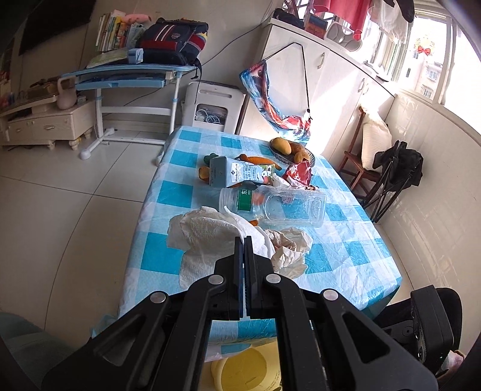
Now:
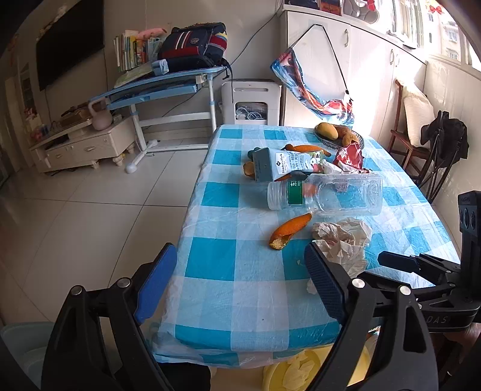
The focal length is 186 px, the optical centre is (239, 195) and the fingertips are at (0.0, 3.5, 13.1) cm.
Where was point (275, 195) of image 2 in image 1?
[226, 201]
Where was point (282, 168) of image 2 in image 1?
[235, 177]
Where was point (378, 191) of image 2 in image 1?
[321, 206]
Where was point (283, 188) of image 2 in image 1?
[234, 195]
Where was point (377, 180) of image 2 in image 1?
[321, 197]
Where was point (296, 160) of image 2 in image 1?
[249, 171]
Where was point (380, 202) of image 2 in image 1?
[322, 216]
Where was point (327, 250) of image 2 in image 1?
[270, 254]
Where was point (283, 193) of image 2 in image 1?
[233, 200]
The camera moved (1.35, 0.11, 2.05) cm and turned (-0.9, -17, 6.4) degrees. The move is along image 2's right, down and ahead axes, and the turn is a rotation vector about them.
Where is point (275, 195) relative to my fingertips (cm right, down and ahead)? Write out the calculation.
Match in image 1: (226, 201)
Lens distortion: small
With the camera's turn undone = (226, 201) rotated by (0.9, 17, -6.4) degrees = (282, 196)
Disparity in x = 282 - 275 = 7 px, too small to triangulate
Depth ≈ 24.1 cm
Right of the camera = (x - centre x) · depth / focal length = (275 - 239) · 24.1 / 186 = 4.7 cm
Down from the camera = (y - centre y) · depth / focal length = (195 - 195) · 24.1 / 186 = 0.0 cm
Offset = (right, down, depth) - fingertips = (4.7, 0.0, 24.1) - (0.0, 3.5, 13.1) = (4.7, -3.5, 11.0) cm
Between the fingers? no
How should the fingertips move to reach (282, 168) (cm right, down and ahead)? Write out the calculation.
Match in image 1: (235, 177)
Lens distortion: small
With the camera's turn undone = (235, 177) rotated by (0.9, 17, -6.4) degrees = (289, 171)
Disparity in x = 289 - 282 = 7 px, too small to triangulate
Depth ≈ 23.6 cm
Right of the camera ≈ 5.6 cm
Down from the camera ≈ -3.5 cm
Offset = (right, down, depth) - fingertips = (5.6, -3.5, 23.6) - (0.0, 3.5, 13.1) = (5.6, -7.0, 10.5) cm
Between the fingers? no
